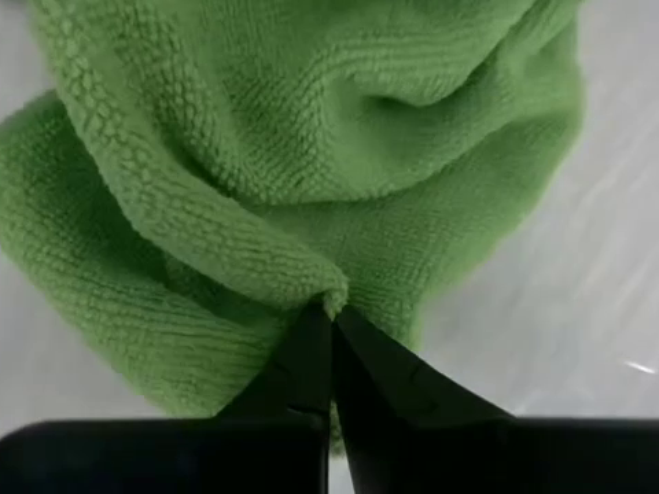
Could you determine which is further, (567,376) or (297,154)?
(567,376)

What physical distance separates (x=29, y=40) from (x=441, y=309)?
136 mm

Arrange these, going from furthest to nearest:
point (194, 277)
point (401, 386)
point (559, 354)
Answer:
point (559, 354), point (194, 277), point (401, 386)

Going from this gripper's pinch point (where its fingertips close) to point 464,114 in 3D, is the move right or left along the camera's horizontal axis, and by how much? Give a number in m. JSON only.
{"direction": "right", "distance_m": 0.034}

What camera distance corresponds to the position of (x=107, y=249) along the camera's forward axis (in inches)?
3.98

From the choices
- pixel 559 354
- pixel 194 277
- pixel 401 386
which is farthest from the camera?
pixel 559 354

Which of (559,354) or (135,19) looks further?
(559,354)

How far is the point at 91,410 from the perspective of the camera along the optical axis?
0.408 feet

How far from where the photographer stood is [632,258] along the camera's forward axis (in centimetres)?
14.9

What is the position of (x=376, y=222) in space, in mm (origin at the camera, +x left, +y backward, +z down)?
(-13, -124, -7)

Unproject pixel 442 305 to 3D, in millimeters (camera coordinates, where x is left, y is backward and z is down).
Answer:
(-35, -140, 18)

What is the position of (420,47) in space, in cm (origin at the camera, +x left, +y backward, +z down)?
(-2.1, -10.6, -4.7)

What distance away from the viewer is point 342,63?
10.3cm

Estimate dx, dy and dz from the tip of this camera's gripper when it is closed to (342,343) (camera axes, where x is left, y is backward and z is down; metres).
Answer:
(-0.002, 0.022, 0.000)

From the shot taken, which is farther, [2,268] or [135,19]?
[2,268]

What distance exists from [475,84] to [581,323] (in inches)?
3.39

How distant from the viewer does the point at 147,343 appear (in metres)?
0.10

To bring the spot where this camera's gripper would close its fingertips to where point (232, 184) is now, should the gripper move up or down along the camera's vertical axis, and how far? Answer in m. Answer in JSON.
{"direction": "up", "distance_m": 0.034}

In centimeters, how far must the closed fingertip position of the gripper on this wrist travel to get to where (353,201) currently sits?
3.4

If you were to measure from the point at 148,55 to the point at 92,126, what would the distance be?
20 mm

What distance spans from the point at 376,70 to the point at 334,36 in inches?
0.50

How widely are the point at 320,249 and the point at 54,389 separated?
8.8 centimetres

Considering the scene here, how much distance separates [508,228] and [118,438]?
11.9 centimetres

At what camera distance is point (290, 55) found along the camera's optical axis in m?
0.10

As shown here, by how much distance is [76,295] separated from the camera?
0.312ft

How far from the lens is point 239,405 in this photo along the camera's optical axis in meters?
0.06

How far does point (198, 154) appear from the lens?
102mm
